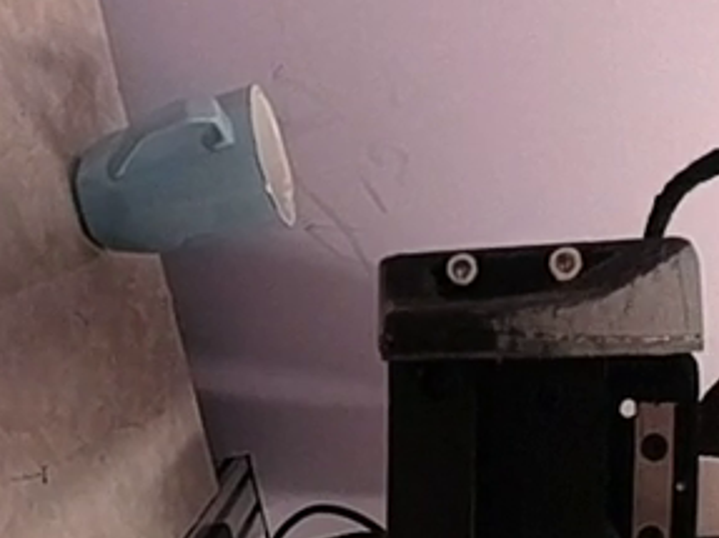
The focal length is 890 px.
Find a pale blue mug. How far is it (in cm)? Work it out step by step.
Position in the image: (186, 171)
Opposite edges: (165, 107), (196, 244)
Apparent size = √((196 - 165)² + (244 - 107)²) = 140 px
Physical size ≈ 7.9 cm
Depth = focal length × physical size / apparent size = 890 × 7.9 / 140 = 50.2 cm
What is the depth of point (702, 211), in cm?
60.7
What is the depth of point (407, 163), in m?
0.656
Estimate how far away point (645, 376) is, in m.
0.168
